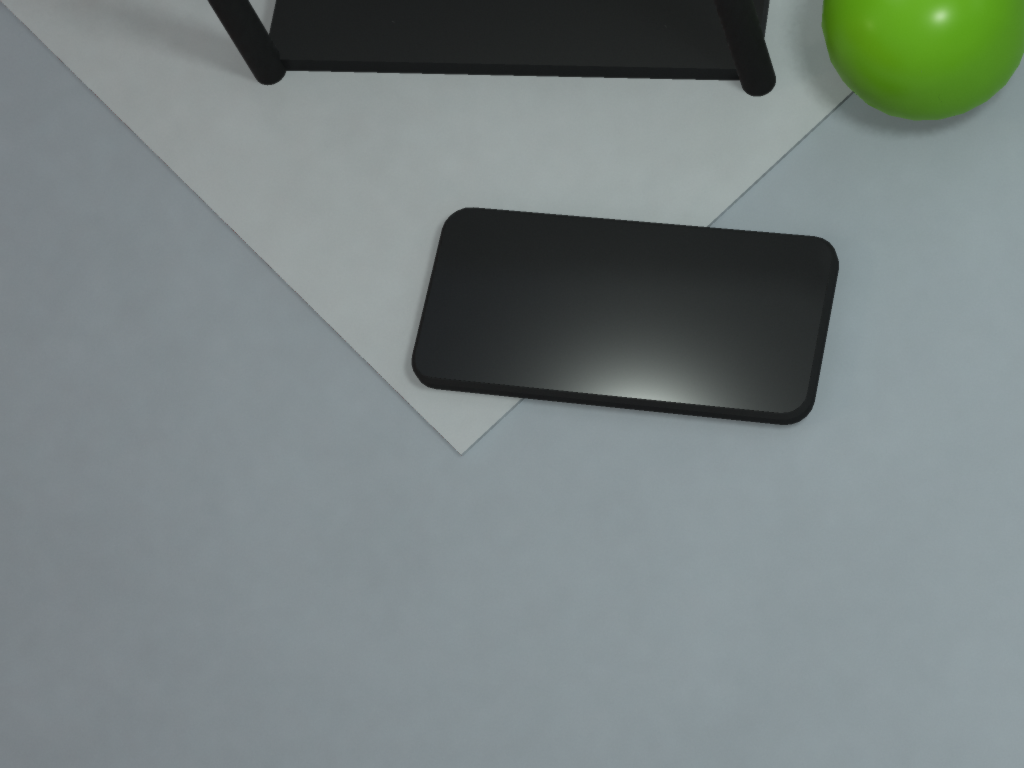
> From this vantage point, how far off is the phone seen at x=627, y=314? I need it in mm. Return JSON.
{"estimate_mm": 1133}
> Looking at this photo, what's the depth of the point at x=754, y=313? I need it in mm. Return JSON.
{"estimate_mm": 1121}
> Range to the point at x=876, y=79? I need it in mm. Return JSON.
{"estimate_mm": 1103}
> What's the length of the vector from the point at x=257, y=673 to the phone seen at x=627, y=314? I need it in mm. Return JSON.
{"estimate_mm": 193}
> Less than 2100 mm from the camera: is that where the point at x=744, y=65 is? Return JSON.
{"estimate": true}
